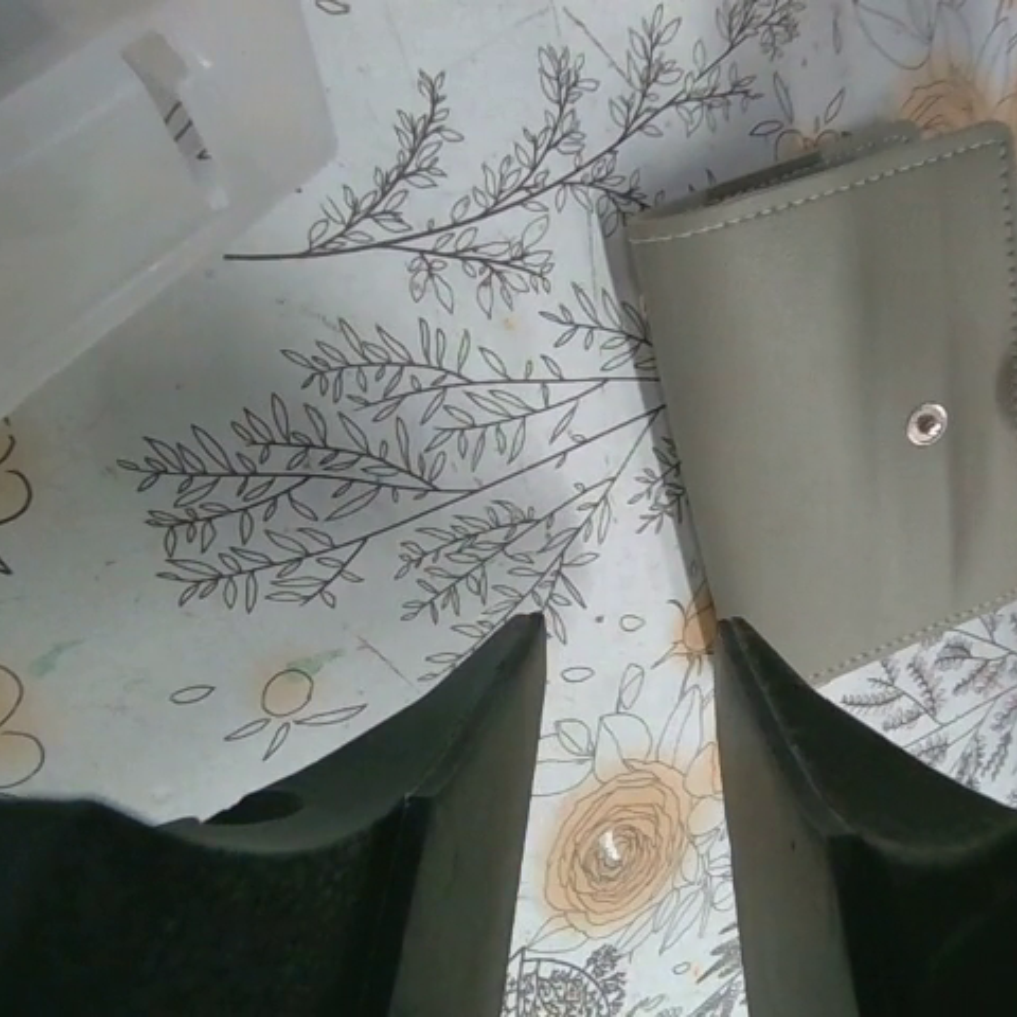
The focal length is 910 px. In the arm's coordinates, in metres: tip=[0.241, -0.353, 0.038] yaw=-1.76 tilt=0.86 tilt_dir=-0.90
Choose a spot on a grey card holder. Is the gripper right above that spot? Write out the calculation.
Grey card holder: pixel (848, 348)
Going straight down, the gripper lands at: (534, 582)
Gap right in the image ≈ 0.050 m
Gap up in the image ≈ 0.043 m
Image right, in the arm's axes = (cos(yaw), sin(yaw)) = (cos(-1.76), sin(-1.76)) = (-0.188, -0.982)
Image up, in the arm's axes = (-sin(yaw), cos(yaw)) = (0.982, -0.188)
Move = gap right · image right + gap up · image up = 0.050 · (-0.188, -0.982) + 0.043 · (0.982, -0.188) = (0.033, -0.057) m
New position = tip + move = (0.241, -0.353) + (0.033, -0.057) = (0.274, -0.410) m
Distance to move = √(0.033² + (-0.057)²) = 0.066 m
Lined up (within 0.02 m)? 0.066 ≥ 0.02, so no
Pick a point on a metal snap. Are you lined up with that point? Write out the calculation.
Metal snap: pixel (929, 414)
Going straight down, the gripper lands at: (534, 582)
Gap right in the image ≈ 0.070 m
Gap up in the image ≈ 0.030 m
Image right, in the arm's axes = (cos(yaw), sin(yaw)) = (cos(-1.76), sin(-1.76)) = (-0.188, -0.982)
Image up, in the arm's axes = (-sin(yaw), cos(yaw)) = (0.982, -0.188)
Move = gap right · image right + gap up · image up = 0.070 · (-0.188, -0.982) + 0.030 · (0.982, -0.188) = (0.016, -0.074) m
New position = tip + move = (0.241, -0.353) + (0.016, -0.074) = (0.257, -0.427) m
Distance to move = √(0.016² + (-0.074)²) = 0.076 m
Lined up (within 0.02 m)? 0.076 ≥ 0.02, so no
